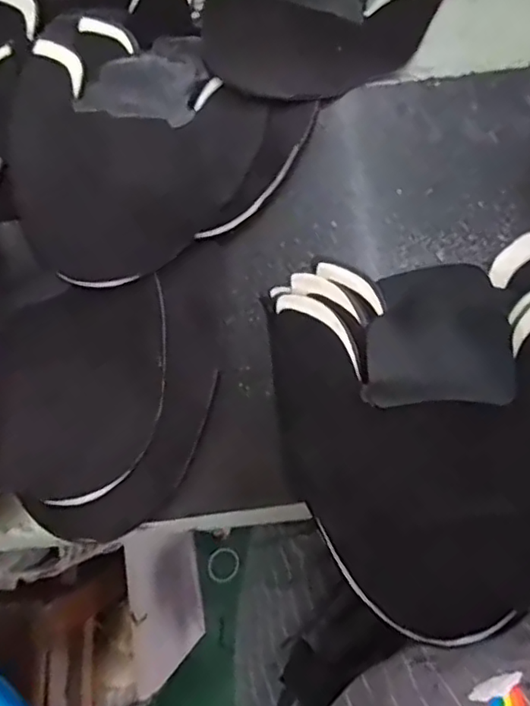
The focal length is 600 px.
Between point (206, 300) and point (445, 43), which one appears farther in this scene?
point (445, 43)

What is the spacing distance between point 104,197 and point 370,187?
191mm

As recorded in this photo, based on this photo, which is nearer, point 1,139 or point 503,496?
point 503,496

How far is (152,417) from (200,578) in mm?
832

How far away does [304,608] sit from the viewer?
0.478 meters

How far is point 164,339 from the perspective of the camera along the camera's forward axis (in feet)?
1.350

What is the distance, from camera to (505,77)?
43.0cm

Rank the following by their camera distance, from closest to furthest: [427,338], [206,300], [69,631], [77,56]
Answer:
[427,338] → [206,300] → [77,56] → [69,631]

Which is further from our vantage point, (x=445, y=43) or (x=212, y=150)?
(x=445, y=43)

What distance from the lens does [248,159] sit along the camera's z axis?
42.8cm

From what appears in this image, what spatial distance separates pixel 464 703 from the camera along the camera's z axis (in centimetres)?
25.3

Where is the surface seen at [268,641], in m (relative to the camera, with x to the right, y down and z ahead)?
(0.004, 0.217, 0.487)

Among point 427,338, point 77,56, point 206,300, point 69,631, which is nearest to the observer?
point 427,338

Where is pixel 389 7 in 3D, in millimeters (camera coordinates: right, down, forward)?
(107, -300, 488)

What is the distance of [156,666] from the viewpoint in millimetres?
870

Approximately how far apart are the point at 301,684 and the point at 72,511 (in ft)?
0.629

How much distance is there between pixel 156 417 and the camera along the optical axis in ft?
1.326

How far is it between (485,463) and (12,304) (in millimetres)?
331

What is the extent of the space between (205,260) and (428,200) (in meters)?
0.169

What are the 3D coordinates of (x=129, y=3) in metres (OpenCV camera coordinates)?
(-0.120, -0.308, 0.512)

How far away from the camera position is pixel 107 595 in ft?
2.934

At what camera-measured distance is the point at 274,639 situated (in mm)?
484

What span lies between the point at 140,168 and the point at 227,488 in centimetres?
23.0
